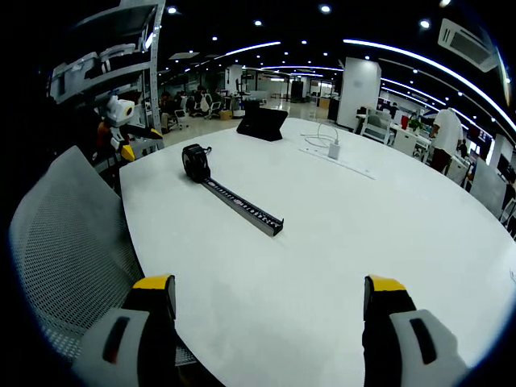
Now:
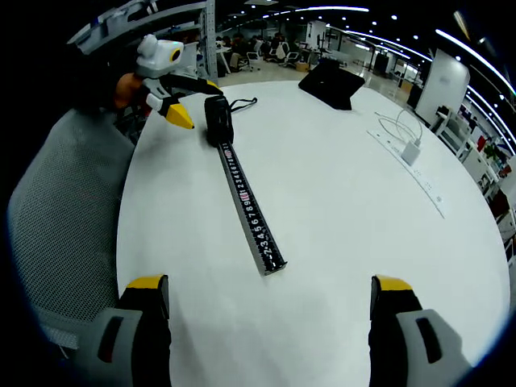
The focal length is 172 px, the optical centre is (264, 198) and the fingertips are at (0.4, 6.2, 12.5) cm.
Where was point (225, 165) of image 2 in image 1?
[213, 191]
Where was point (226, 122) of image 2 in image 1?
[204, 163]
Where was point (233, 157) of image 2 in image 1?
[217, 184]
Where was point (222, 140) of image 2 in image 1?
[203, 177]
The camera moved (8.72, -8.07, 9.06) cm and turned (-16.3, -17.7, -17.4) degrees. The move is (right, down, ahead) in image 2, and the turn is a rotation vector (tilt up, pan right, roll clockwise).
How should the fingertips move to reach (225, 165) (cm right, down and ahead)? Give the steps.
Same point in image 1: (213, 191)
Lens distortion: small
Corrected for the turn = (213, 191) rotated by (16.3, 17.7, 17.4) degrees = (278, 134)
Shift in x = 278 − 225 = 53 px
Pixels from centre = 278 − 264 = 14 px
Depth = (focal length × move right − pixels from centre × move ahead) / shift = (172 × 8.72 − 14 × 9.06) / 53 = (1499.84 − 126.84) / 53 = 1373 / 53 = 25.9 cm
Right of the camera ≈ -6.1 cm
Down from the camera ≈ -5.1 cm
Offset = (right, down, depth) − fingertips = (-6.1, -5.1, 25.9) − (0.4, 6.2, 12.5) = (-6.5, -11.3, 13.4) cm
Between the fingers? no
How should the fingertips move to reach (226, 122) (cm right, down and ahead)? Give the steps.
Same point in image 1: (204, 163)
Lens distortion: small
Corrected for the turn = (204, 163) rotated by (16.3, 17.7, 17.4) degrees = (277, 101)
Shift in x = 277 − 226 = 51 px
Pixels from centre = 277 − 264 = 13 px
Depth = (focal length × move right − pixels from centre × move ahead) / shift = (172 × 8.72 − 13 × 9.06) / 51 = (1499.84 − 117.78) / 51 = 1382.06 / 51 = 27.1 cm
Right of the camera ≈ -6.6 cm
Down from the camera ≈ -13.2 cm
Offset = (right, down, depth) − fingertips = (-6.6, -13.2, 27.1) − (0.4, 6.2, 12.5) = (-7.0, -19.4, 14.6) cm
Between the fingers? no
